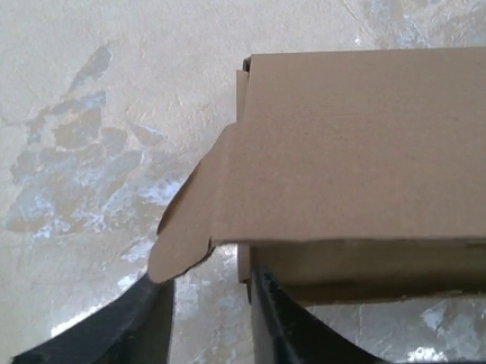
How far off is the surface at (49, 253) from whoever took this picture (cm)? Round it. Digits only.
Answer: 23
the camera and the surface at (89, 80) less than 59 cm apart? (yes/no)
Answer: yes
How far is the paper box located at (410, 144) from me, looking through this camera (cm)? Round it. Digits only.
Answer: 9
